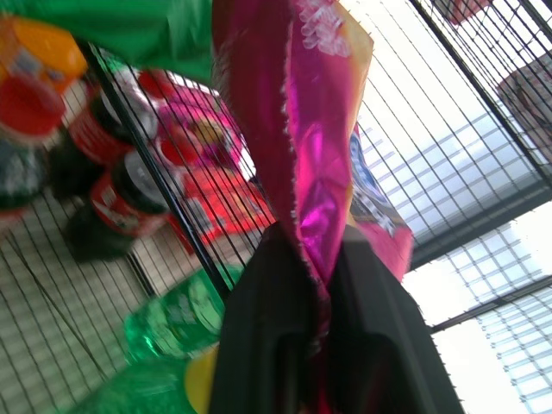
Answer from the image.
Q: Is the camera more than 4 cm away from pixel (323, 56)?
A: Yes
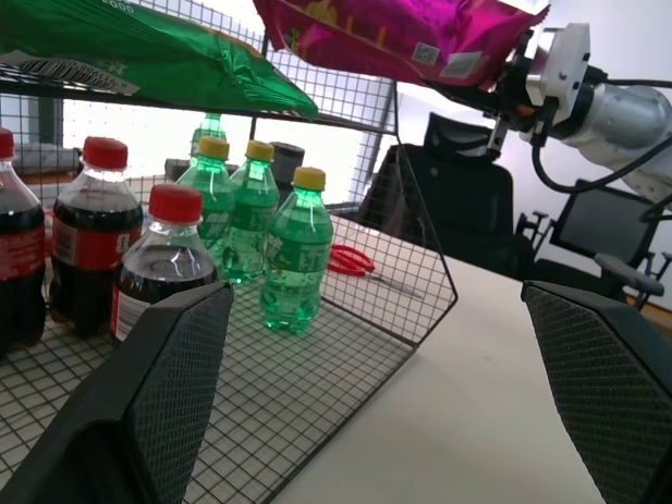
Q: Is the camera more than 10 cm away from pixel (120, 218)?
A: Yes
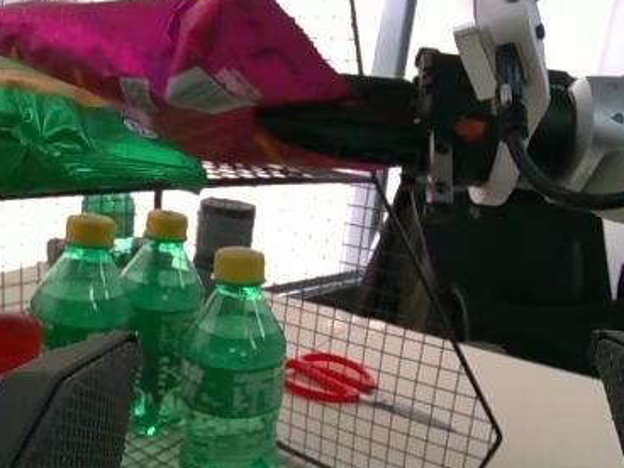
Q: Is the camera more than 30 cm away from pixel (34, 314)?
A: Yes
